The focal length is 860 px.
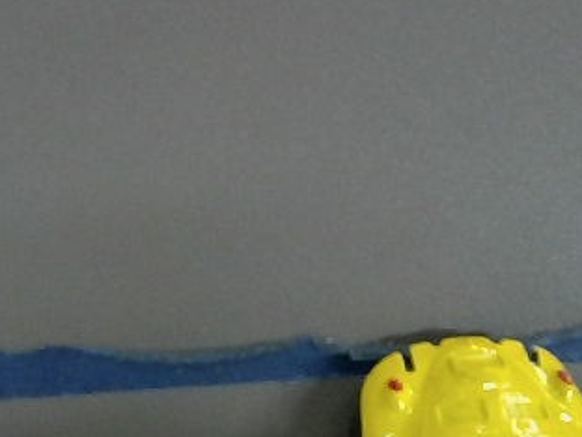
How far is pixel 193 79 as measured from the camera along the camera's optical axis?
165 millimetres

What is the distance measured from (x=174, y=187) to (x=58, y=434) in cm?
5.3

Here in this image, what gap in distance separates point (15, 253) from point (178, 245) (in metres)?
0.03

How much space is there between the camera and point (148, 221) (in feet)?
0.55

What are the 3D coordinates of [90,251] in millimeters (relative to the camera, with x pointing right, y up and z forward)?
(-38, -6, 165)

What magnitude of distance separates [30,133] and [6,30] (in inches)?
0.75

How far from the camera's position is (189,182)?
16.7 cm

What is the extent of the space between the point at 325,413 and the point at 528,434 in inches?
1.64

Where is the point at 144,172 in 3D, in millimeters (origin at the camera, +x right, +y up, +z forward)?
(-28, 9, 165)

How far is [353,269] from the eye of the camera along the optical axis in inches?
6.79

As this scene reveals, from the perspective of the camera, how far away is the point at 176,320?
0.553 ft

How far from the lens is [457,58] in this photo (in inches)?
6.77

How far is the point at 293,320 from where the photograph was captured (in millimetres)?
172

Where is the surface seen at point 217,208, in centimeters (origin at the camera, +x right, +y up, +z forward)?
(-1.4, 0.2, 16.8)

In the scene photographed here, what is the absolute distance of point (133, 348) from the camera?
0.17 m

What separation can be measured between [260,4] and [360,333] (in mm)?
67

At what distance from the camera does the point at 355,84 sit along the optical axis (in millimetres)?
170

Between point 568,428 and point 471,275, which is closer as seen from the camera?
point 568,428

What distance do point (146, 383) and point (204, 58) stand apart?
0.06 m
